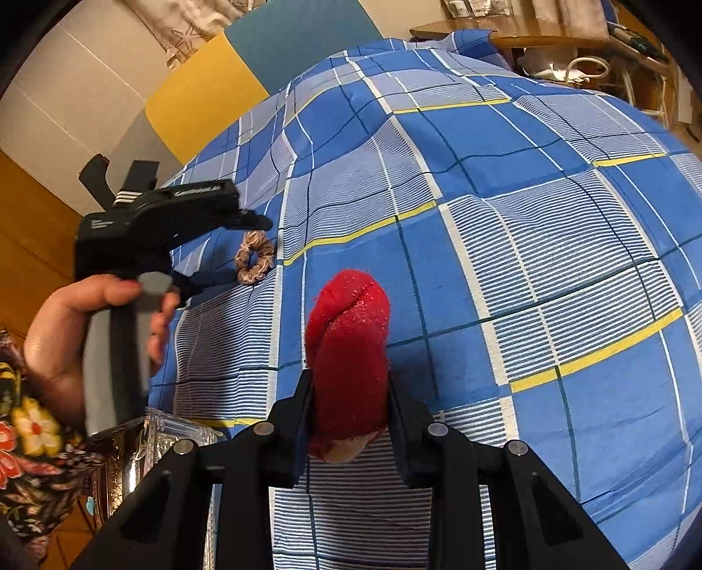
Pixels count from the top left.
* **camera depth of the spot at pixel <493, 326> (meters):** 0.154
* **the bedsheet near <548, 219> observed depth (meters):** 0.158
* **viewer distance to the rolled red sock near <346, 324> (meters):** 0.100
* **distance from the bedsheet near <548, 219> to the rolled red sock near <346, 324> (meters):** 0.180
* **measured depth of the spot at pixel <487, 331> (meters):** 0.155
* **depth reading for the spot at pixel <321, 431> (meters):** 0.095
